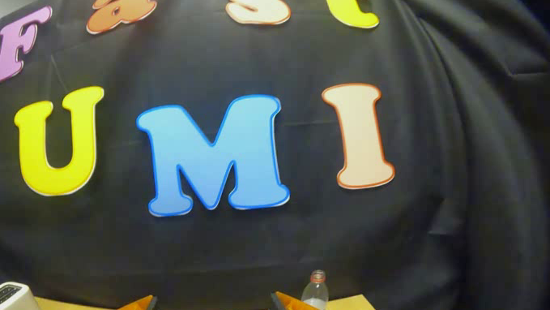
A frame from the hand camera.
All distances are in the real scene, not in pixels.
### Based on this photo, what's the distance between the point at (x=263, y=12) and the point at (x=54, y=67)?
0.574 meters

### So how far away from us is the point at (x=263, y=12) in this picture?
0.563 meters

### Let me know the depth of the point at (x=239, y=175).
0.552 meters

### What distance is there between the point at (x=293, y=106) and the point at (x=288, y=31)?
0.221 meters

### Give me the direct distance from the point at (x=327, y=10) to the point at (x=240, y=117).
0.424 meters

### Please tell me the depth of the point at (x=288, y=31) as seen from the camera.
0.573 meters

